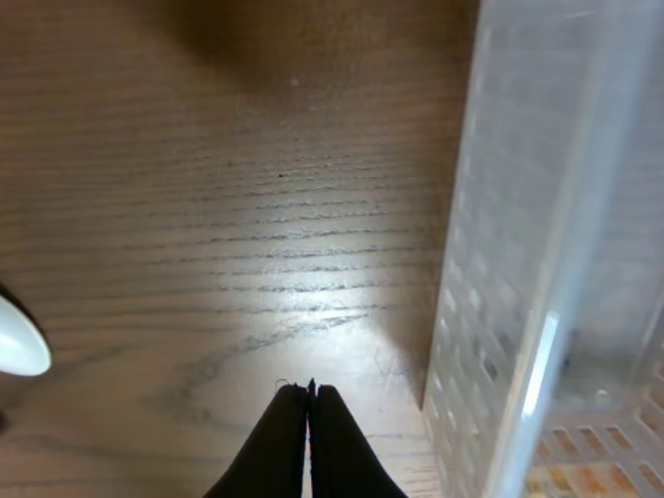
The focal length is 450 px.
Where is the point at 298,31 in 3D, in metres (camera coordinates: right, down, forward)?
(-0.011, -0.073, 0.149)

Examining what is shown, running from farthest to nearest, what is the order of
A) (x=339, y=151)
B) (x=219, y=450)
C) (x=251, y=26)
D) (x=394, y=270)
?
(x=219, y=450) → (x=394, y=270) → (x=339, y=151) → (x=251, y=26)

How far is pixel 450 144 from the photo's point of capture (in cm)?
17.2

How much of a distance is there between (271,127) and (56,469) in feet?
0.66

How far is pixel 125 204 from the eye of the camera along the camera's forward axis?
16.5 centimetres

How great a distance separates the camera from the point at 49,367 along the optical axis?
0.19 meters

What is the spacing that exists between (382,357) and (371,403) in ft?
0.09

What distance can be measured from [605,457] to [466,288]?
0.11 m

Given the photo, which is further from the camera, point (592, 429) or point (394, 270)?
point (592, 429)

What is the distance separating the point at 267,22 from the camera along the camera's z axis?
0.15 m

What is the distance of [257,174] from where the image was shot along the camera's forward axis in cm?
16.7

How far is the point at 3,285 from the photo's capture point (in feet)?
0.56

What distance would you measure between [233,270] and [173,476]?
0.403ft

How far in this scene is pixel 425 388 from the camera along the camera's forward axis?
21.7cm

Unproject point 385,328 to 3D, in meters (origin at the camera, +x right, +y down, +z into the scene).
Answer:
(0.023, 0.035, 0.202)

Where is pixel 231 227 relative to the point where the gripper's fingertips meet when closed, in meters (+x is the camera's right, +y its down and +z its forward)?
(-0.032, -0.042, 0.079)

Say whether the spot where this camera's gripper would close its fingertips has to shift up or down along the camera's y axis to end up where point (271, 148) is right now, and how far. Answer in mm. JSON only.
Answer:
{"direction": "up", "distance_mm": 71}

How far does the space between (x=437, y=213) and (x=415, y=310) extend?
0.148 feet

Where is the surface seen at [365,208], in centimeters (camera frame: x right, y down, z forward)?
(1.3, -1.6, 17.8)

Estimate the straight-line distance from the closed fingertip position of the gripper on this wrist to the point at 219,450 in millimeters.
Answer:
151

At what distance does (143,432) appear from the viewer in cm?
21.0

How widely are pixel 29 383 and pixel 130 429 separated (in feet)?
0.16

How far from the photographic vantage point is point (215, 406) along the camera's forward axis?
0.21 m

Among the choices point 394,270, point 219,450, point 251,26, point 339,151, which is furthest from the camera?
point 219,450

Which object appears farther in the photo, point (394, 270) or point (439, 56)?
point (394, 270)

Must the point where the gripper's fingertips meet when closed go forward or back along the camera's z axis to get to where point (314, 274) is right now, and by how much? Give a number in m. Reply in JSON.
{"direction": "forward", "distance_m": 0.092}

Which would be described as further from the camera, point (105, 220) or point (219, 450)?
point (219, 450)
